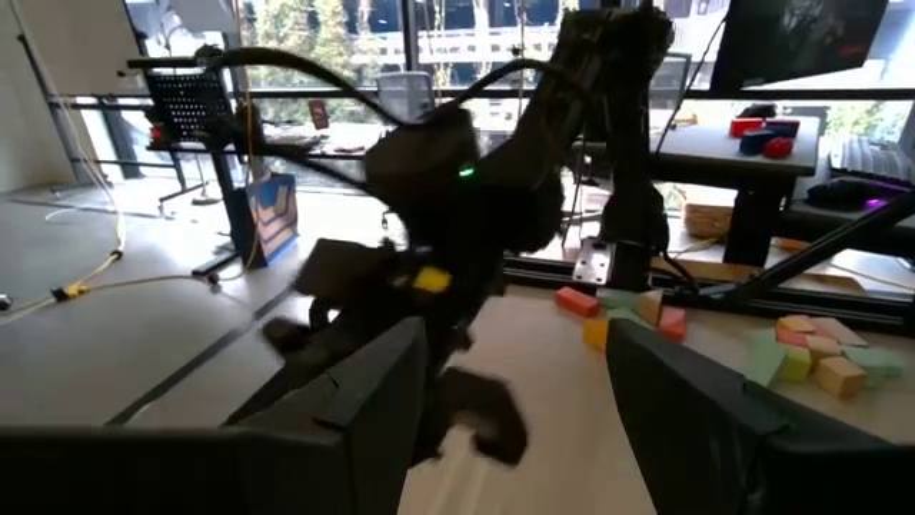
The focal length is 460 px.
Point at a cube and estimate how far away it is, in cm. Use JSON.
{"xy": [839, 376], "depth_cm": 48.6}
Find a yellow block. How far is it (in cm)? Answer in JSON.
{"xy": [795, 366], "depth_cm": 50.9}
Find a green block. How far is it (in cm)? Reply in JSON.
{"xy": [767, 352], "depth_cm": 53.1}
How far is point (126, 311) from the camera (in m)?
2.497
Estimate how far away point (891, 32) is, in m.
2.707
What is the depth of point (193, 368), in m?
2.028
